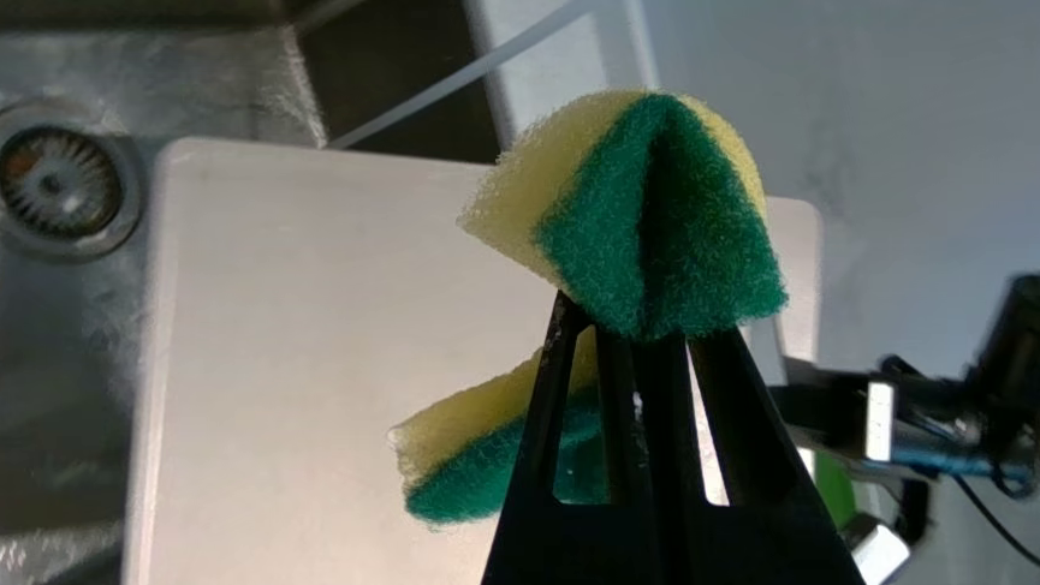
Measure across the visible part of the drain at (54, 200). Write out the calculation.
Actual span ≈ 11.7 cm
Opposite edges: (54, 101), (54, 257)
Apparent span = 257 − 101 = 156 px
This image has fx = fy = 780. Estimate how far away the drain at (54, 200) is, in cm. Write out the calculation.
Distance from the camera = focal length × actual span ÷ apparent span = 780 × 11.7 ÷ 156 = 58.5 cm
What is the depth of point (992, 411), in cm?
42.6
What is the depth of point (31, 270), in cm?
55.2
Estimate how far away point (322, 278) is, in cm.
39.1
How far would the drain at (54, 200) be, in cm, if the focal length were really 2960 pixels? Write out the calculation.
Distance from the camera = focal length × actual span ÷ apparent span = 2960 × 11.7 ÷ 156 = 222.0 cm
